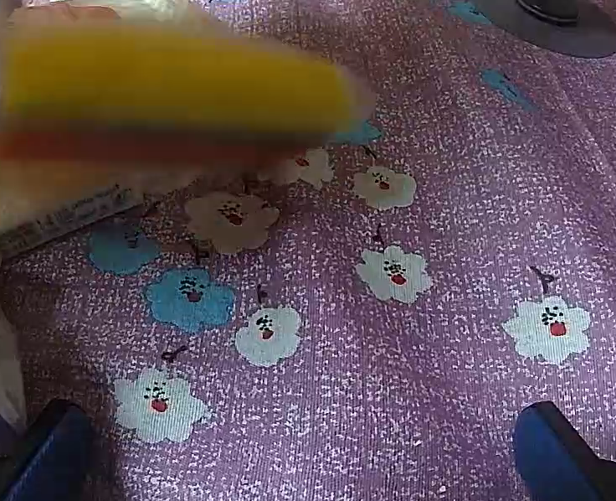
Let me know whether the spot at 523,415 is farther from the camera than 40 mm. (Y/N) Y
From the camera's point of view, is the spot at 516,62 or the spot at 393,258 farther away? The spot at 516,62
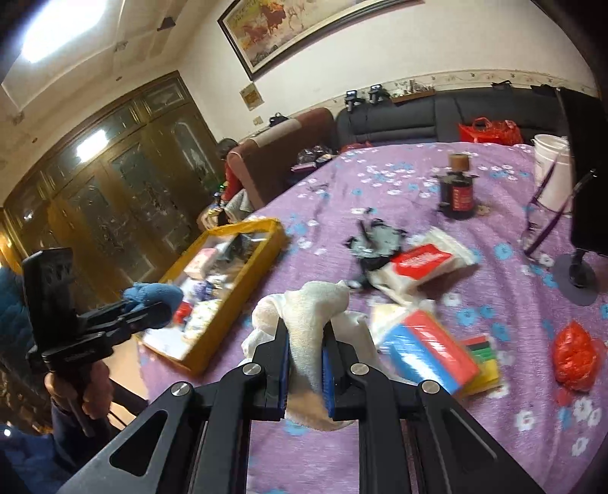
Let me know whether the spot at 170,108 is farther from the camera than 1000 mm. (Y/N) Y
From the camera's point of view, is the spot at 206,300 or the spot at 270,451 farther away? The spot at 206,300
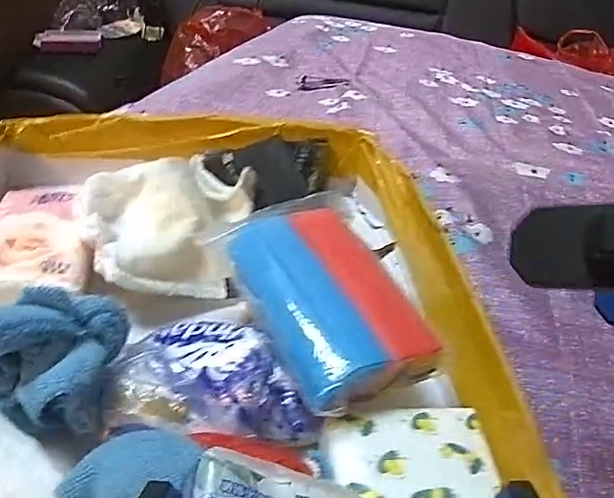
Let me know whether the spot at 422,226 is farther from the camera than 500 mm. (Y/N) N
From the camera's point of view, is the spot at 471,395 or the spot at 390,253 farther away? The spot at 390,253
